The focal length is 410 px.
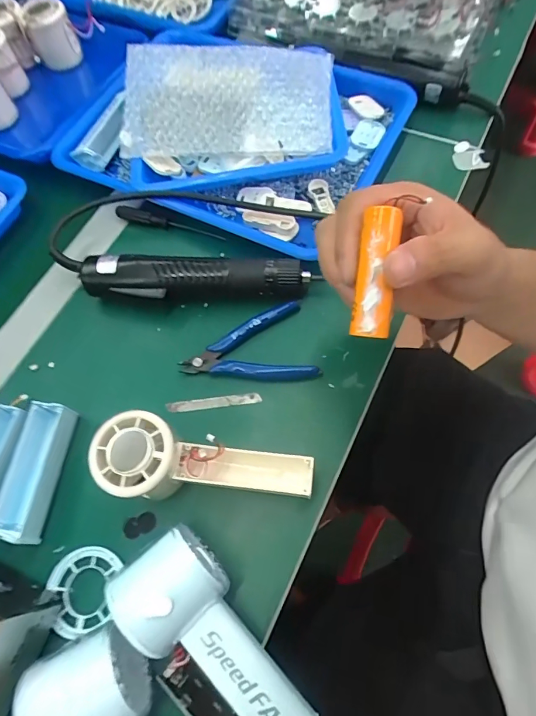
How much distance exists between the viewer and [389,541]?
0.950 metres

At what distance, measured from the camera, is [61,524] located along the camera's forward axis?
326mm

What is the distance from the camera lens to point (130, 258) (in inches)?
14.62

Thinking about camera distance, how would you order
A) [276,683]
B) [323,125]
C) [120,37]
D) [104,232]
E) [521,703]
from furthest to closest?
[120,37]
[104,232]
[323,125]
[521,703]
[276,683]

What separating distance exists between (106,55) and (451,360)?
0.626 metres

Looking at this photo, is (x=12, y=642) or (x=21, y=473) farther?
(x=21, y=473)

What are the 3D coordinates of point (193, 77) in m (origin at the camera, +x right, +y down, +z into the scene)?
(-0.078, -0.291, 0.431)

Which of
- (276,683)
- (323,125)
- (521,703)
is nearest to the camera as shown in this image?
(276,683)

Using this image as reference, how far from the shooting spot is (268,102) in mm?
424

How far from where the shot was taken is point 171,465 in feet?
0.937

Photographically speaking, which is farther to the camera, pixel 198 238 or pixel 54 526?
pixel 198 238

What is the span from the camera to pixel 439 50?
442 mm

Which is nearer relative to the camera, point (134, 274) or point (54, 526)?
point (54, 526)

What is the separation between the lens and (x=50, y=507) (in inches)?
12.83

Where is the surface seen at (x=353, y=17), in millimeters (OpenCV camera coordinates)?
(101, -400, 488)

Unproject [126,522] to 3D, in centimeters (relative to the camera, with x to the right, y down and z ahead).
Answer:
(-11.0, 12.8, 32.3)

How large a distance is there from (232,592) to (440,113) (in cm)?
51.0

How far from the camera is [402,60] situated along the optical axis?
0.445 metres

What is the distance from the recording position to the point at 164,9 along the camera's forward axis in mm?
577

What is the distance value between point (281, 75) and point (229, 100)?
5.9 cm

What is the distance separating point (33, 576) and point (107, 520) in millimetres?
61

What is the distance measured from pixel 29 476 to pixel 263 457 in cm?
18.6

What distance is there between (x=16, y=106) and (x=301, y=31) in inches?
14.55
